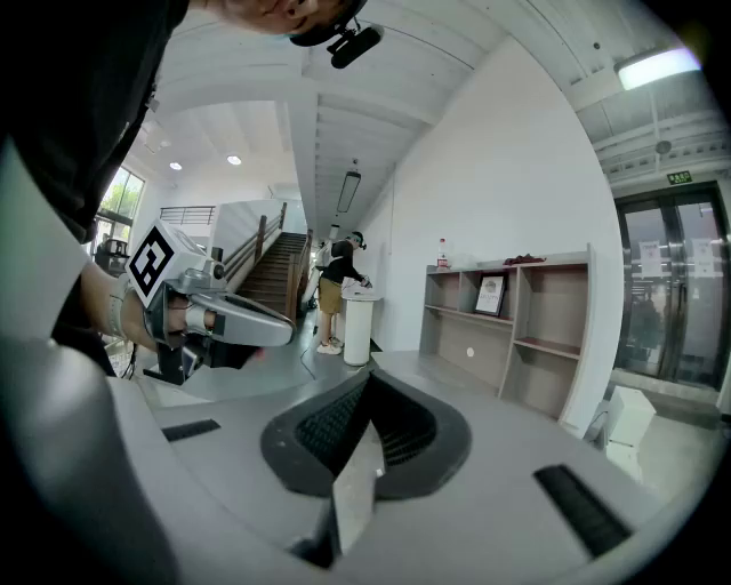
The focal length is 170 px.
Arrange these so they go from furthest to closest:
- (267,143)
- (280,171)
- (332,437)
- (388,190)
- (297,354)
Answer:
(280,171) > (267,143) > (388,190) > (297,354) > (332,437)

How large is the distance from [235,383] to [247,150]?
16.386ft

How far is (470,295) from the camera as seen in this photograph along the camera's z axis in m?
0.832

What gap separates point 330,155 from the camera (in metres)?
2.066

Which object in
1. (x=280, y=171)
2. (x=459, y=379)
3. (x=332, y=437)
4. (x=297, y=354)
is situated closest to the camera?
(x=332, y=437)

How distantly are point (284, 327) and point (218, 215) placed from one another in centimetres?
391.2

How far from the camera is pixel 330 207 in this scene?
3.646 metres

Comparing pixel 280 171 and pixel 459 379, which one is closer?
pixel 459 379

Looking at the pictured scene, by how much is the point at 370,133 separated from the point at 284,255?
4.280m

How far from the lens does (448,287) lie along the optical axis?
3.543 ft

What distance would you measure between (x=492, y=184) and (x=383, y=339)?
1913mm

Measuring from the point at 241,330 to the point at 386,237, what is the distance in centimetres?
234.0

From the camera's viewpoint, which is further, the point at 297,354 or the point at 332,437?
the point at 297,354

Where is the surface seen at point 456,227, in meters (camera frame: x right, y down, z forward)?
(0.582, -0.393, 1.039)

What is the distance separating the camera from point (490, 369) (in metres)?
0.698

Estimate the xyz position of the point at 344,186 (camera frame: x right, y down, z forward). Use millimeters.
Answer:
(-352, -1465, 2297)

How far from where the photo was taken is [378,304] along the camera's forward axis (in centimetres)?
240.7

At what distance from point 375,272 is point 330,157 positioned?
184.3 cm

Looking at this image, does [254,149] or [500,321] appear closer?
[500,321]

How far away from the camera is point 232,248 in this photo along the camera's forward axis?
318.8 centimetres

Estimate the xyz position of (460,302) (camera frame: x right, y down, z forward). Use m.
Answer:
(0.472, 0.077, 0.818)

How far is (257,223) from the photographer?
4277 mm

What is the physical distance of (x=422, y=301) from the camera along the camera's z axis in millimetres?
1380
